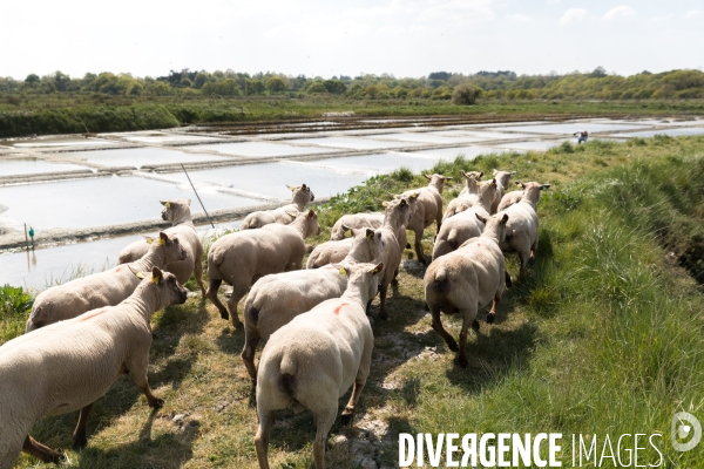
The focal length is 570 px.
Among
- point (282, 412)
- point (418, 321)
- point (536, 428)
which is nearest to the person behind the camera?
point (536, 428)

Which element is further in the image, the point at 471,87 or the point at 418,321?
the point at 471,87

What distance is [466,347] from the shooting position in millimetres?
7367

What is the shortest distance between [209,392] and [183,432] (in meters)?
0.76

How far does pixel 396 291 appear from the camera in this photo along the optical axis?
9.47 meters

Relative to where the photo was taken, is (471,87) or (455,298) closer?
(455,298)

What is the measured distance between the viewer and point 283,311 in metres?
6.17

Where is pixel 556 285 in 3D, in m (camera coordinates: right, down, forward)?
(3.17, 0.79, 8.86)

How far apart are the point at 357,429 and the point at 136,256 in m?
4.42

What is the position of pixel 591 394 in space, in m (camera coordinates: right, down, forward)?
(2.28, 1.52, 5.44)

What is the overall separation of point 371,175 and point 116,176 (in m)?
8.59

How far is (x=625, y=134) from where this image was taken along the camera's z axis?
1411 inches

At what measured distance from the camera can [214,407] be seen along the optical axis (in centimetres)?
612

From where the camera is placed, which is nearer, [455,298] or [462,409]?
[462,409]

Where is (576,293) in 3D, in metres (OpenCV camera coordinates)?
(3.41, 0.90, 8.68)

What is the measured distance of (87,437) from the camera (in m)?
5.65

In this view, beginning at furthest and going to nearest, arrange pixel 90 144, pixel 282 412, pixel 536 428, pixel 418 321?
pixel 90 144 > pixel 418 321 > pixel 282 412 > pixel 536 428

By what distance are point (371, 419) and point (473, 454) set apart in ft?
4.34

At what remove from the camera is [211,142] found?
95.5 feet

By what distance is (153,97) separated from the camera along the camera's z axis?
195ft

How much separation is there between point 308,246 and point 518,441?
6.74 meters

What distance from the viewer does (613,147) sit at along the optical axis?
25.0 m

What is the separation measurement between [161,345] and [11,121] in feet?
102
